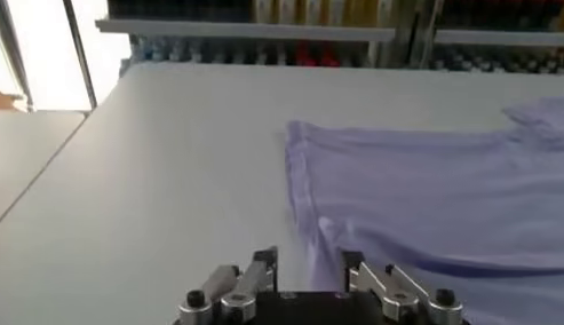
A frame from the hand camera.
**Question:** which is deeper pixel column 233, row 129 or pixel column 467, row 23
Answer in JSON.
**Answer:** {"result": "pixel column 467, row 23"}

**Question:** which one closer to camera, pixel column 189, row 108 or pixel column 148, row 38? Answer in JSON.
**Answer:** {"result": "pixel column 189, row 108"}

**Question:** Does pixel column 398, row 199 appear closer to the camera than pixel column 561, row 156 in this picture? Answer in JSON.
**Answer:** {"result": true}

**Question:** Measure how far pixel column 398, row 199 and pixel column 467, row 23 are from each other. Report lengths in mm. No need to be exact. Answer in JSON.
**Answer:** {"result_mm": 1023}

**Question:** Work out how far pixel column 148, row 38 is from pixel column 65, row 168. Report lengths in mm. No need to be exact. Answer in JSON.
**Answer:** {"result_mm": 1107}

